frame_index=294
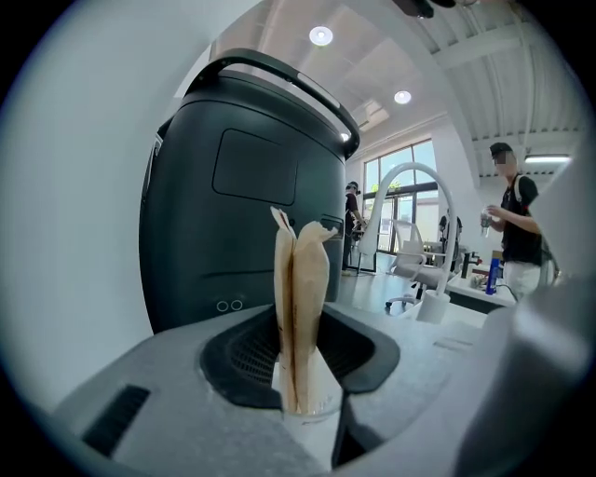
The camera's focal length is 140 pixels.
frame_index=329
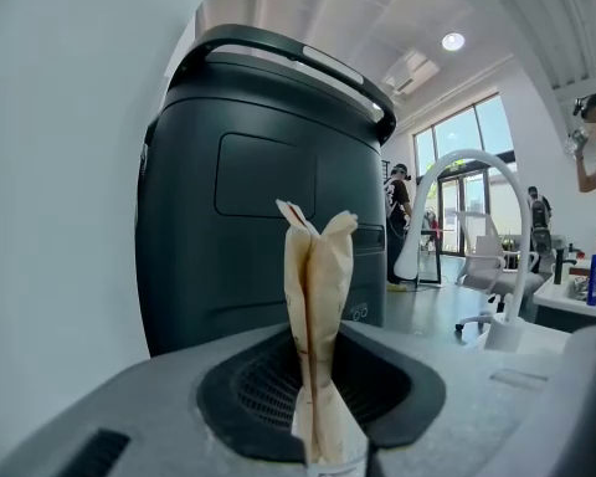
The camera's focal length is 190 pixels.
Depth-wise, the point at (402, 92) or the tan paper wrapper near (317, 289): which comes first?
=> the tan paper wrapper near (317, 289)
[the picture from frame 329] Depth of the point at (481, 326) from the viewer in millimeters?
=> ~1006 mm
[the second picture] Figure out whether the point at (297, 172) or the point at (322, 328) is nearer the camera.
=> the point at (322, 328)
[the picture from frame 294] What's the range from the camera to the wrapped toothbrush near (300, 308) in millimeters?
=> ~82 mm
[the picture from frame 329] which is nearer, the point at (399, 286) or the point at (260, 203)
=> the point at (260, 203)
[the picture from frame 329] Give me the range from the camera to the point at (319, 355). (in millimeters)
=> ~87 mm
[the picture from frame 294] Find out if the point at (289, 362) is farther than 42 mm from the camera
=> yes
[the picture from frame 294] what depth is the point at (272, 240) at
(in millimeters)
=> ~267 mm
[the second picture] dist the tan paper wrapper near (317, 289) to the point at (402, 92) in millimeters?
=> ~6755 mm
